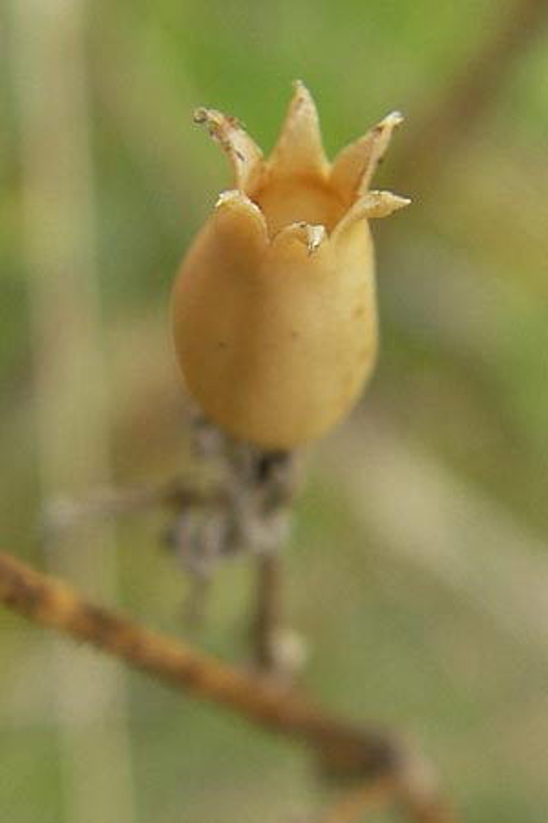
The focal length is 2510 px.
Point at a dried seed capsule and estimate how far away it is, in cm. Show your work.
Location: (284, 284)
Edges: (258, 441), (309, 94)
Size in the image = sqrt((309 - 258)^2 + (441 - 94)^2) = 351 px
Real size: about 1.2 cm
Depth = focal length * real size / size in the image = 2510 * 1.2 / 351 = 8.6 cm
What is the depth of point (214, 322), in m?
0.09
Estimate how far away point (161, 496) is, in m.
0.10
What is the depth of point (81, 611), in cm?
9.7
